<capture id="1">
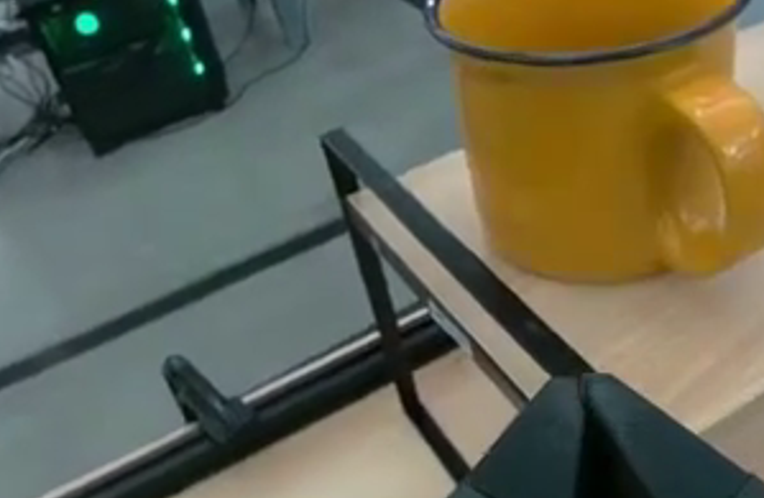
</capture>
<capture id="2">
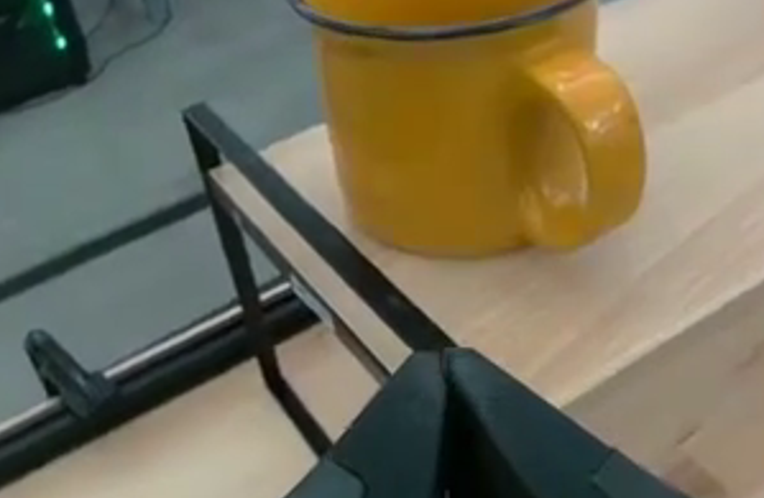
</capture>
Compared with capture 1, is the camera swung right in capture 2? yes
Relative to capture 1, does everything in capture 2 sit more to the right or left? left
